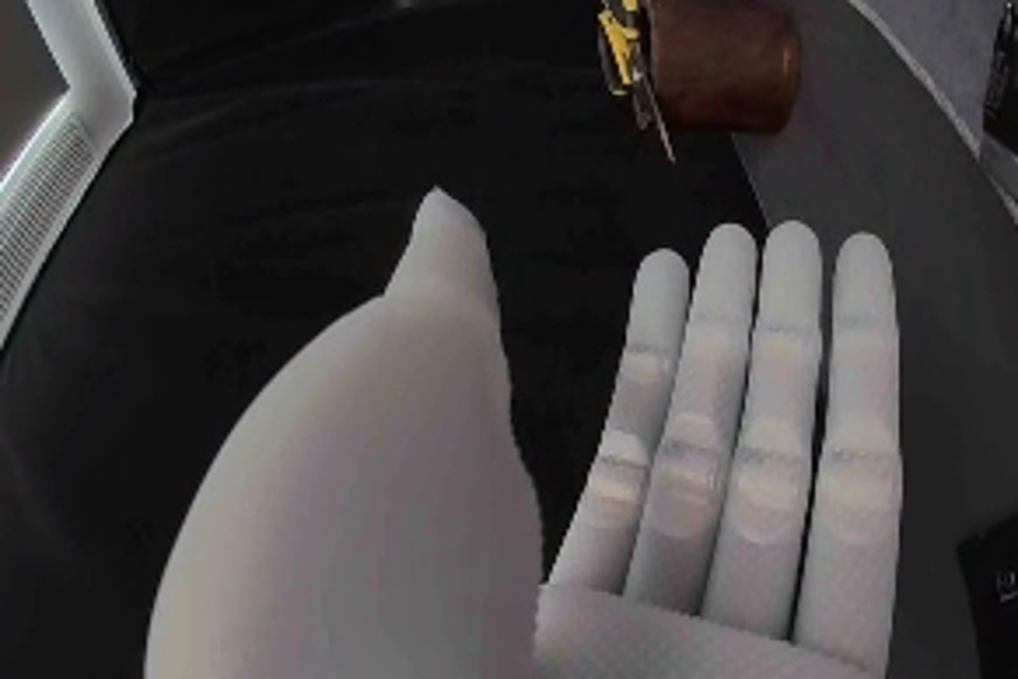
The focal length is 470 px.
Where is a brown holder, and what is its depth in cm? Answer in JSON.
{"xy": [718, 64], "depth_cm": 27.8}
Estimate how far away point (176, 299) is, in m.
0.897
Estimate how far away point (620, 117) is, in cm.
96.2
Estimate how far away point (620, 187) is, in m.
0.871
